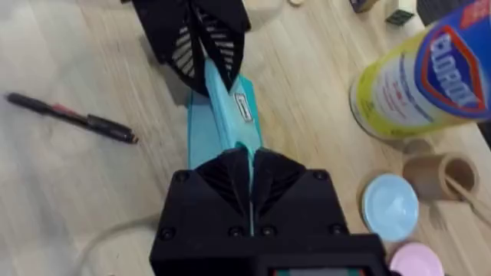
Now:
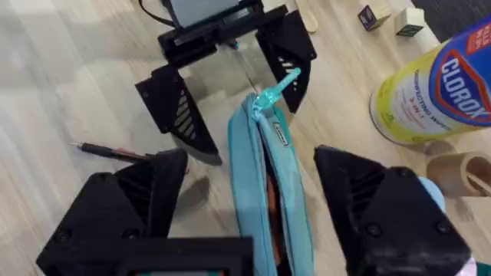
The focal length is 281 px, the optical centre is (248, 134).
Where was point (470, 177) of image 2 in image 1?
[448, 180]
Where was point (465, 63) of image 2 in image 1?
[458, 38]
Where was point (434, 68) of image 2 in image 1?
[423, 47]
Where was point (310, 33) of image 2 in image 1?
[294, 6]
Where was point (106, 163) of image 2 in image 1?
[39, 121]
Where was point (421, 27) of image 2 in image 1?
[411, 15]
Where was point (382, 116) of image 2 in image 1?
[361, 104]
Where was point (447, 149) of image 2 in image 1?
[426, 149]
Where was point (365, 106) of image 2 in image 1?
[345, 93]
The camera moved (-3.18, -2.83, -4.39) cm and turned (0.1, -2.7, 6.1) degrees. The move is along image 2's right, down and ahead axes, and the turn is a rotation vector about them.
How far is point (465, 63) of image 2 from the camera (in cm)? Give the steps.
Same point in image 1: (458, 38)
Lens distortion: small
With the camera's turn undone = (458, 38) rotated by (-0.1, 2.7, -6.1) degrees = (467, 12)
Disparity in y = 12 − 63 = -51 px
Pixels from centre = 12 − 134 = -122 px
Depth = (focal length × move down − pixels from centre × move ahead) / disparity = (281 × (-2.83) − (-122) × (-4.39)) / (-51) = (-795.23 − 535.58) / (-51) = -1330.81 / (-51) = 26.1 cm
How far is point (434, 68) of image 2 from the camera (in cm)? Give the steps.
Same point in image 1: (423, 47)
Lens distortion: small
With the camera's turn undone = (423, 47) rotated by (-0.1, 2.7, -6.1) degrees = (431, 26)
Disparity in y = 26 − 68 = -42 px
Pixels from centre = 26 − 134 = -108 px
Depth = (focal length × move down − pixels from centre × move ahead) / disparity = (281 × (-2.83) − (-108) × (-4.39)) / (-42) = (-795.23 − 474.12) / (-42) = -1269.35 / (-42) = 30.2 cm
